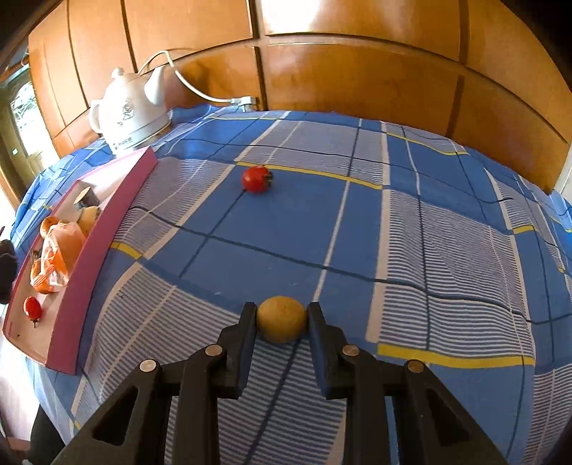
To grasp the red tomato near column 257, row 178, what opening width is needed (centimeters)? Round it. 3 centimetres.
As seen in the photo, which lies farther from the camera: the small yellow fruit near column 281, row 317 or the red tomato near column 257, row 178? The red tomato.
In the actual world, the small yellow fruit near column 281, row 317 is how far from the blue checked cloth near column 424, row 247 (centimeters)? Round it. 13 centimetres.
